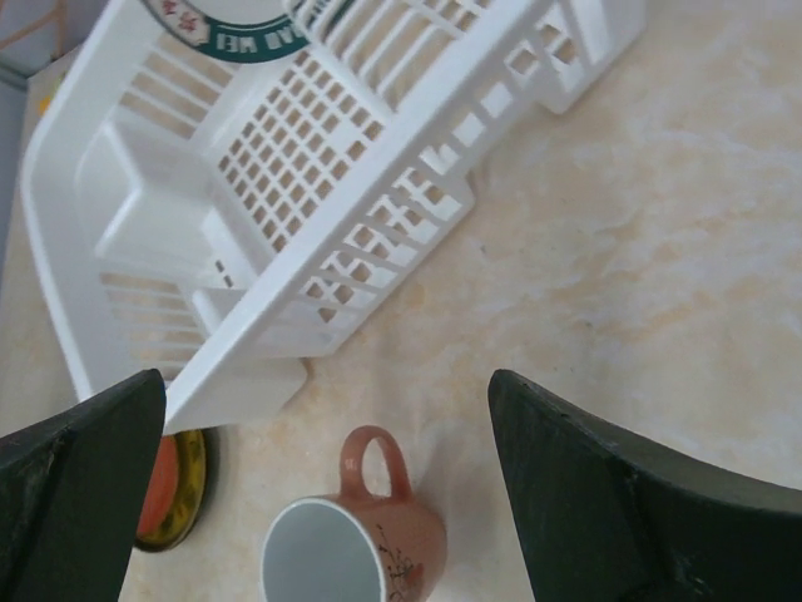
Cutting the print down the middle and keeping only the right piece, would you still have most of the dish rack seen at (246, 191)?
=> No.
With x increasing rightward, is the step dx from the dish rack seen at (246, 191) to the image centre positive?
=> Yes.
